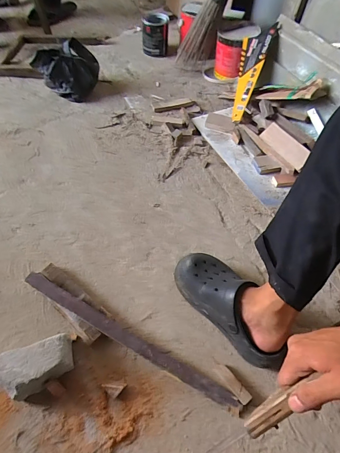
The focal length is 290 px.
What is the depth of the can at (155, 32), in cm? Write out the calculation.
Edges: (157, 12), (154, 57)
Actual span ≈ 18.6 cm
Span in pixels = sqrt((157 - 154)^2 + (57 - 12)^2) = 45 px
Distance from the camera = focal length * actual span / span in pixels = 290 * 18.6 / 45 = 119.9 cm
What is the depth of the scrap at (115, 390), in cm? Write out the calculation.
Edges: (101, 386), (126, 386)
Actual span ≈ 4.8 cm
Span in pixels = 126 - 101 = 25 px
Distance from the camera = focal length * actual span / span in pixels = 290 * 4.8 / 25 = 55.7 cm
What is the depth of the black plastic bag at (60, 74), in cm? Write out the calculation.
Edges: (37, 50), (89, 95)
Actual span ≈ 23.8 cm
Span in pixels = sqrt((89 - 37)^2 + (95 - 50)^2) = 69 px
Distance from the camera = focal length * actual span / span in pixels = 290 * 23.8 / 69 = 100.0 cm
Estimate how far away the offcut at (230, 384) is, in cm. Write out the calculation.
Edges: (215, 363), (249, 403)
Actual span ≈ 9.9 cm
Span in pixels = sqrt((249 - 215)^2 + (403 - 363)^2) = 52 px
Distance from the camera = focal length * actual span / span in pixels = 290 * 9.9 / 52 = 55.2 cm
